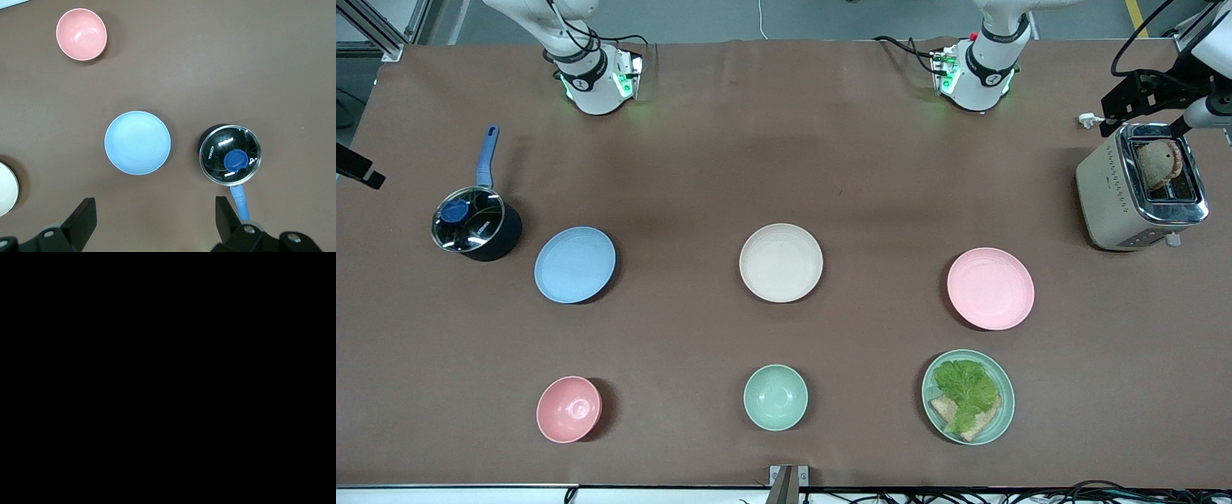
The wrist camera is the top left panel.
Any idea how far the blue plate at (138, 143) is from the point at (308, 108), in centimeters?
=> About 54.1 cm
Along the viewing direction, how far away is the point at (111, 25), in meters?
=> About 0.596 m
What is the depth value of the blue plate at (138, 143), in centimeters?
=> About 63.9 cm
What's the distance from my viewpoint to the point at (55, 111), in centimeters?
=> About 63.1 cm
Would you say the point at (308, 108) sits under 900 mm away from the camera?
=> Yes
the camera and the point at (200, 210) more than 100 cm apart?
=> No
